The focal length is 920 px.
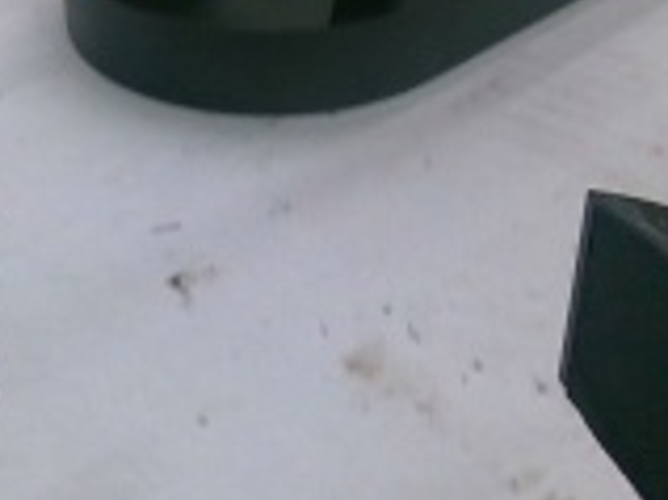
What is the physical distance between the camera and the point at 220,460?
0.189 meters

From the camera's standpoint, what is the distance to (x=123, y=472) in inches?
7.25

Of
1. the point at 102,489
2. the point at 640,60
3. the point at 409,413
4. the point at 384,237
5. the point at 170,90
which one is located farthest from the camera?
the point at 640,60

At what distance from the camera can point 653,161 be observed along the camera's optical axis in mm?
277

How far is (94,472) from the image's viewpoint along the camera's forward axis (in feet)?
0.602

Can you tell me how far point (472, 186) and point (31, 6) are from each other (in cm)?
18.7

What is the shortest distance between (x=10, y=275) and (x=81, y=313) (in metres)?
0.025

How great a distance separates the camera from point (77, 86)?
0.969ft

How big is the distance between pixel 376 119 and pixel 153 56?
7.1 cm

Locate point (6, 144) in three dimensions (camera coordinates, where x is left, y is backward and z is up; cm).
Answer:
(10.0, -26.8, 3.2)

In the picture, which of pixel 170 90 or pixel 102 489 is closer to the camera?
pixel 102 489

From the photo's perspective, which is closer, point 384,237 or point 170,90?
point 384,237

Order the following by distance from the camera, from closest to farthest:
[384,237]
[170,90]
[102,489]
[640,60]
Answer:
1. [102,489]
2. [384,237]
3. [170,90]
4. [640,60]

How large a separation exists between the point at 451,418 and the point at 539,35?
0.581ft

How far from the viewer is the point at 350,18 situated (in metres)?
0.314

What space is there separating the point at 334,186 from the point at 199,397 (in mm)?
83

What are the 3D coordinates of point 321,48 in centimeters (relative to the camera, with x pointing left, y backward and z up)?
(0.5, -27.2, 6.0)

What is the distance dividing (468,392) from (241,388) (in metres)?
0.050

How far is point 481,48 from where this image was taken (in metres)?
0.317

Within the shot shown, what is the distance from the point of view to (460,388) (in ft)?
0.683

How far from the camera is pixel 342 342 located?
0.216 metres

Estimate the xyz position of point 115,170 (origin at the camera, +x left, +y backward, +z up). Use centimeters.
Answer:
(6.4, -26.2, 2.3)

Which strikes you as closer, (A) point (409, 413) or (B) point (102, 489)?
(B) point (102, 489)
